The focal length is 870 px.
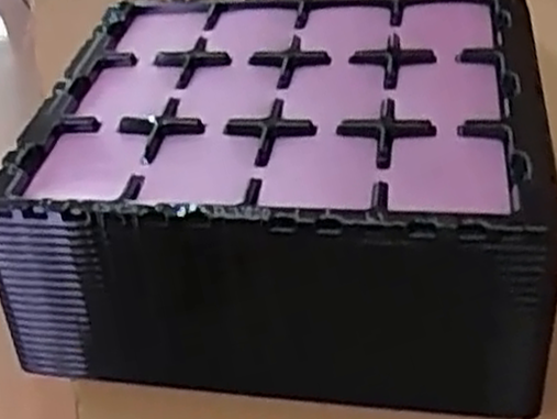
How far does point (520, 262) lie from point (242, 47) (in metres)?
0.32

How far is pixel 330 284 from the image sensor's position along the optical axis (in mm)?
572

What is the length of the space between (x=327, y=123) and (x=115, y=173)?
0.521 feet

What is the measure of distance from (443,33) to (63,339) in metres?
0.39

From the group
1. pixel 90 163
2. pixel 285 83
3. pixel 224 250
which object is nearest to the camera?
pixel 224 250

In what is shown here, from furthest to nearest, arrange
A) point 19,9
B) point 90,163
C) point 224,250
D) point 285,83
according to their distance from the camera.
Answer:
1. point 19,9
2. point 285,83
3. point 90,163
4. point 224,250

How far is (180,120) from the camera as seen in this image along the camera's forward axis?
25.75 inches

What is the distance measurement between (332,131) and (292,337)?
5.90 inches

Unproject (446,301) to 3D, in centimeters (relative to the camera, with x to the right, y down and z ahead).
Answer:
(10.5, 5.8, 56.4)

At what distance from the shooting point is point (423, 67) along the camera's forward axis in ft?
2.29

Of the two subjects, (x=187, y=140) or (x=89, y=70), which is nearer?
(x=187, y=140)

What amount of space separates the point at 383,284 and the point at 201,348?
14.6cm

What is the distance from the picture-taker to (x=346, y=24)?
2.493ft

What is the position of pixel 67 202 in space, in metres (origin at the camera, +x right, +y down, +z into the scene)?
(-0.140, -0.004, 0.571)

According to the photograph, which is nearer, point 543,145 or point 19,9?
point 543,145

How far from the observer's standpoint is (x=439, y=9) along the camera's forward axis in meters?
0.76

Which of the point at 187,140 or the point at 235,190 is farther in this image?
the point at 187,140

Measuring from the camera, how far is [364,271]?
55.9 cm

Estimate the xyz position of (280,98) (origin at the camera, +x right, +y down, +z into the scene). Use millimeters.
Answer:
(1, -87, 684)

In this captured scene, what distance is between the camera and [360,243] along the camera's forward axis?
54.6 cm

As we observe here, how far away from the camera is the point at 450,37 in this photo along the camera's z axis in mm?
724

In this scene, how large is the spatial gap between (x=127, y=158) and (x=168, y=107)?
58 millimetres

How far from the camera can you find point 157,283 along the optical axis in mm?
594
